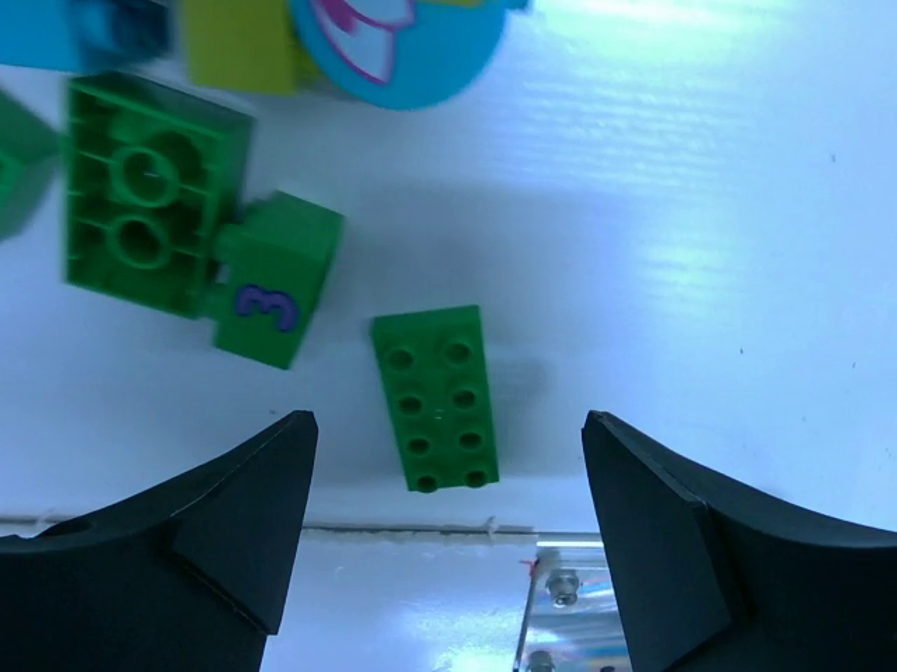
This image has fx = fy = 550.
### A gripper starting at the camera moves straight at a fixed speed. Which of the green brick at (430, 357) or the lime-yellow brick at (244, 48) takes less time to reach?
The lime-yellow brick.

### If the green brick at (430, 357) were nudged slightly to the right from the camera's view, would the green brick at (430, 357) and the lime-yellow brick at (244, 48) end up further apart or closer together?
Further apart.

### When passing the lime-yellow brick at (244, 48) over to the green brick at (430, 357), does the object travel leftward in the photo?
No.

### Cropping in from just one edge, from which edge, bottom or top, would the lime-yellow brick at (244, 48) survive longer than the green brick at (430, 357)?
Bottom.

### Does reaching the green brick at (430, 357) with the camera take a longer move than reaching the lime-yellow brick at (244, 48)?
Yes.

